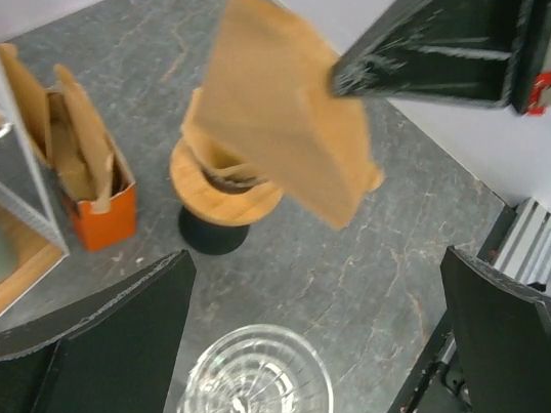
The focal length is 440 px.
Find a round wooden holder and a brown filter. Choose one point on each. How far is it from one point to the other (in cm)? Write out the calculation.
Round wooden holder: pixel (217, 214), depth: about 43.3 cm
Brown filter: pixel (292, 130), depth: about 20.3 cm
Offset across the image: about 9.9 cm
Depth offset = 43.3 - 20.3 = 23.0 cm
Distance = sqrt(offset across the image^2 + depth offset^2) = sqrt(9.9^2 + 23.0^2) = 25.0 cm
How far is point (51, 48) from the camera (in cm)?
61.1
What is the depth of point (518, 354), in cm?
9.3
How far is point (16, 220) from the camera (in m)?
0.485
